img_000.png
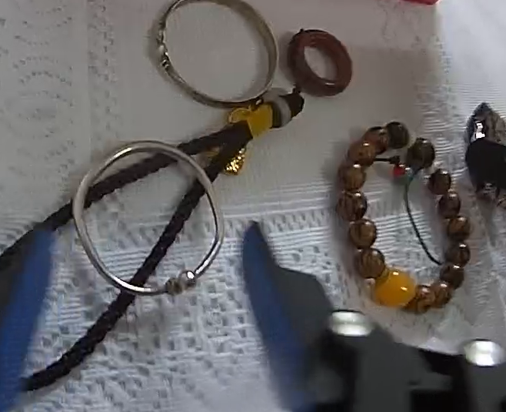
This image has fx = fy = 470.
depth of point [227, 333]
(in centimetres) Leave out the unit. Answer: 14.8
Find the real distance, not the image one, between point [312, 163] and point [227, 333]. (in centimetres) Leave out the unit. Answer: 7.1
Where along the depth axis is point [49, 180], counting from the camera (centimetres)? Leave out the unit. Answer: 13.6
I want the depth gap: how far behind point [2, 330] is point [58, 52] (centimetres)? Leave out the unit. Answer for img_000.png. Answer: 7.8
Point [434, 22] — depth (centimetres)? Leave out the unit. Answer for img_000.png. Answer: 25.0
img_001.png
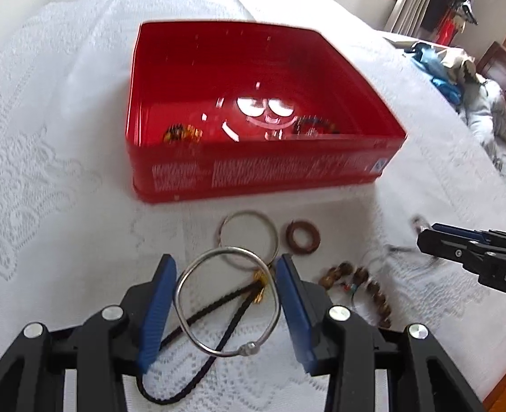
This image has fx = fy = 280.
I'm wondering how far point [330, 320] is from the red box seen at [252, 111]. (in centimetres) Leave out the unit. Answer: 27.0
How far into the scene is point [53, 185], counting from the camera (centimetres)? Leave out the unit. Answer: 20.5
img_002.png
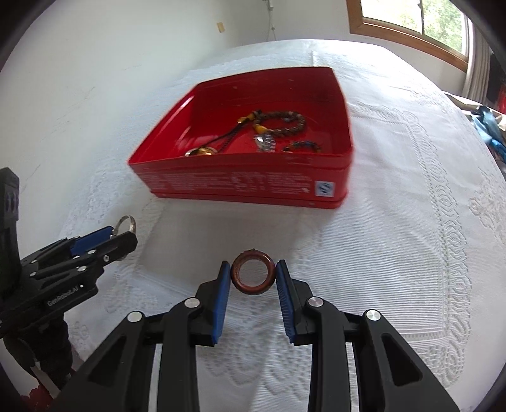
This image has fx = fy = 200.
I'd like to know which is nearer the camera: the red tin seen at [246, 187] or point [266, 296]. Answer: point [266, 296]
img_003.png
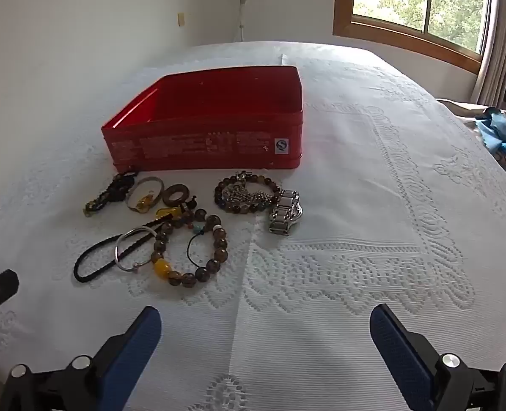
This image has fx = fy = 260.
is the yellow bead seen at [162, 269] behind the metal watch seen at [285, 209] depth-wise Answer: no
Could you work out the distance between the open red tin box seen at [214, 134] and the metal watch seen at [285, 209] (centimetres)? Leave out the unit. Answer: 11.7
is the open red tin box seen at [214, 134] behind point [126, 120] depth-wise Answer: no
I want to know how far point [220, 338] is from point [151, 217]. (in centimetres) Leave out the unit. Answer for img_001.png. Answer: 10.8
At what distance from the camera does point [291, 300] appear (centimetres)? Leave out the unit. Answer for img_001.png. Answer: 9.7
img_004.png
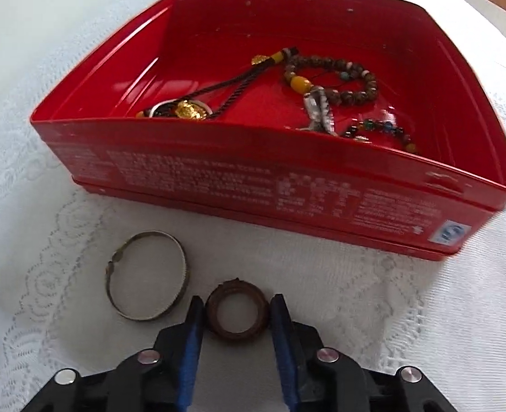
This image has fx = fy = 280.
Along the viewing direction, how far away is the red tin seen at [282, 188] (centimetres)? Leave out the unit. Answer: 11.6
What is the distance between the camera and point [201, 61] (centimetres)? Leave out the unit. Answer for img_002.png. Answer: 79.4
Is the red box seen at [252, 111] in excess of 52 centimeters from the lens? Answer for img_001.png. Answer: no
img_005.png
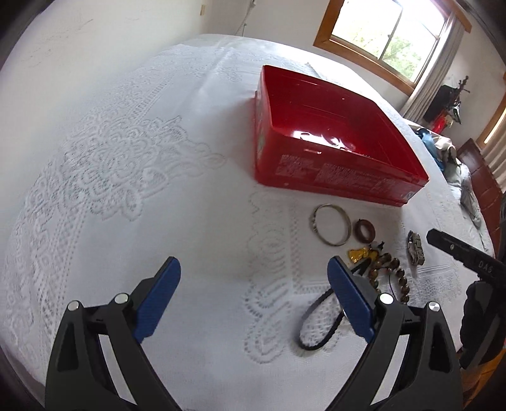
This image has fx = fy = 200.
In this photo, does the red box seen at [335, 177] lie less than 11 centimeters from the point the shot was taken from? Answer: no
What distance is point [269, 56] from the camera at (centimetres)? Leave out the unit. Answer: 54.4
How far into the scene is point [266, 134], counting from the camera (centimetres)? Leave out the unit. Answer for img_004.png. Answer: 9.3
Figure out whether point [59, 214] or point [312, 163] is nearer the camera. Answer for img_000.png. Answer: point [59, 214]
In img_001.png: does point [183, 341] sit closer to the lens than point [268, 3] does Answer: yes
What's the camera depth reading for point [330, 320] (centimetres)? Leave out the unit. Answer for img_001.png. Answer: 7.9
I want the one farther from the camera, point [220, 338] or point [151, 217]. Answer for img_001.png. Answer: point [151, 217]
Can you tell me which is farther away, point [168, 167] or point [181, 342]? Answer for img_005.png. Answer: point [168, 167]
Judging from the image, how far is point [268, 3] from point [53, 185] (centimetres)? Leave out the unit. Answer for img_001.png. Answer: 66.3
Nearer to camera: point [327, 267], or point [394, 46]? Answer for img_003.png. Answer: point [327, 267]
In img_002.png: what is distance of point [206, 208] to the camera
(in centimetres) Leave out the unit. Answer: 21.6
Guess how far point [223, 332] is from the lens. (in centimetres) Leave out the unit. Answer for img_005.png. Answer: 12.7
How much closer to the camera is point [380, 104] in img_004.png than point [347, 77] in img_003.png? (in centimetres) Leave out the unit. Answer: 39.0
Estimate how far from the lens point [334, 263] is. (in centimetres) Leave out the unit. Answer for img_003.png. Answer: 19.7
